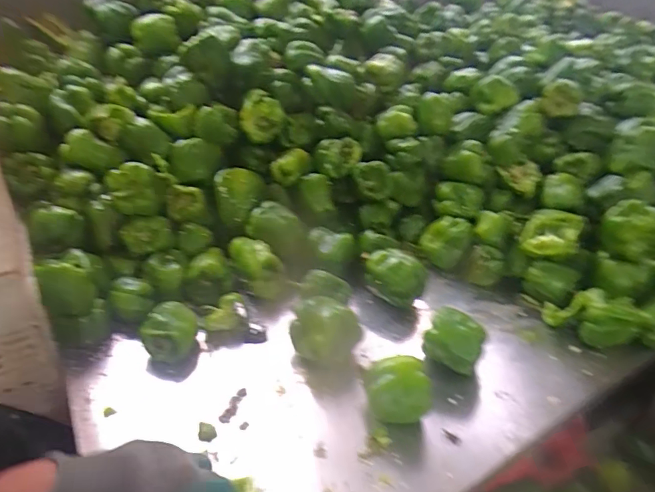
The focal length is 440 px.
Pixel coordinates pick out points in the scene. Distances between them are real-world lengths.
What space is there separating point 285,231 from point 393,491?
0.448 metres

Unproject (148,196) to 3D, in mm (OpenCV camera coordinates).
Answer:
(-302, -84, 740)

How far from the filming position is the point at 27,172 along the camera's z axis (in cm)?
75.1

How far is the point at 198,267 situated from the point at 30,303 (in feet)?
0.762

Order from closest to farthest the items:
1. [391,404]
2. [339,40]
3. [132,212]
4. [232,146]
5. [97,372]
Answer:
[391,404]
[97,372]
[132,212]
[232,146]
[339,40]

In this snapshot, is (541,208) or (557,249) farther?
(541,208)

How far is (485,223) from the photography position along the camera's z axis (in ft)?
2.708

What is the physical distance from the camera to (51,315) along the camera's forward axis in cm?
62.0

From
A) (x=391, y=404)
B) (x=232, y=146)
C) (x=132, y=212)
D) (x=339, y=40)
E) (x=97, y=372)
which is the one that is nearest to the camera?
(x=391, y=404)

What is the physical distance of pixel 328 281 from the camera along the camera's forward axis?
2.417 feet

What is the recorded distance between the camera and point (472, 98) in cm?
95.9

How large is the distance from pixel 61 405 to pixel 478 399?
25.51 inches

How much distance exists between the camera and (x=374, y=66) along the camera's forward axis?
914 mm

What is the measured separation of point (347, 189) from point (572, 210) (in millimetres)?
438

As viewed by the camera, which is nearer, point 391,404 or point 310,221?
point 391,404

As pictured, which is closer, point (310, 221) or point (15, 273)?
point (15, 273)

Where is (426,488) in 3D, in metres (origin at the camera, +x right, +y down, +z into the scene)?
(0.114, 0.278, 0.504)

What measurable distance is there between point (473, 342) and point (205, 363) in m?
0.397

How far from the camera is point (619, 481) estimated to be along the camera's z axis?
0.869 m

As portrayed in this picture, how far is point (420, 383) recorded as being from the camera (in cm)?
55.6

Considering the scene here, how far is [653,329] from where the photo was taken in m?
0.693

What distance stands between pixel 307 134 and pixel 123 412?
598 mm

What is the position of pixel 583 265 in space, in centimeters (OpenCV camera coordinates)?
(45.6, 3.4, 78.5)
